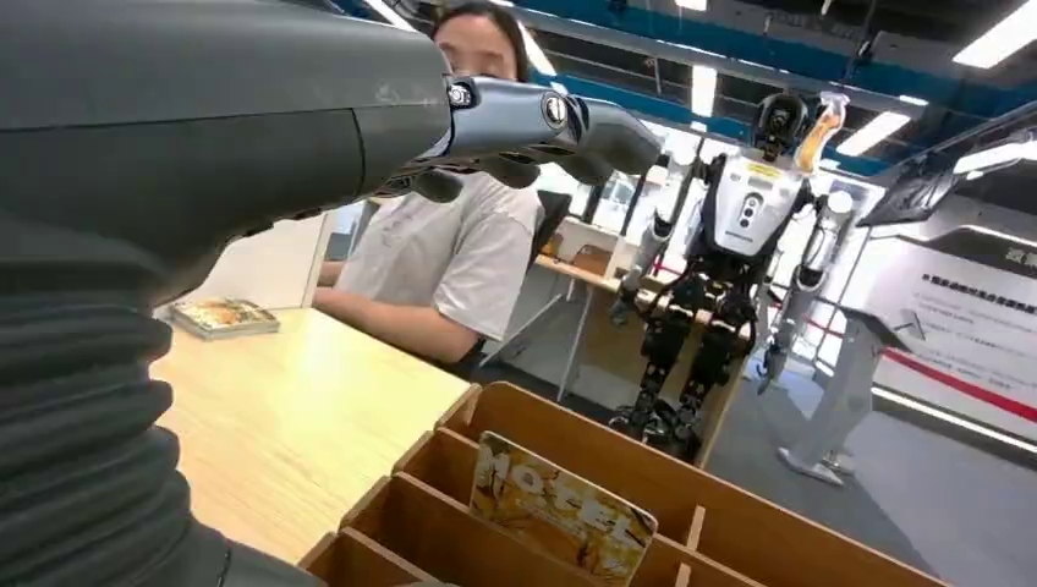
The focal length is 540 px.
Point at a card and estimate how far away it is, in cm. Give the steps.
Pixel: (564, 511)
Endpoints: (475, 466), (643, 557)
Size in pixels = sqrt((643 - 475)^2 + (557 - 466)^2) = 191 px
True size ≈ 4.6 cm
Depth = focal length * true size / size in pixels = 540 * 4.6 / 191 = 13.0 cm
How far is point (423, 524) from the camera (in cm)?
15.2
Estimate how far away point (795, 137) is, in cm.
182.2
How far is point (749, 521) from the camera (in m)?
0.165
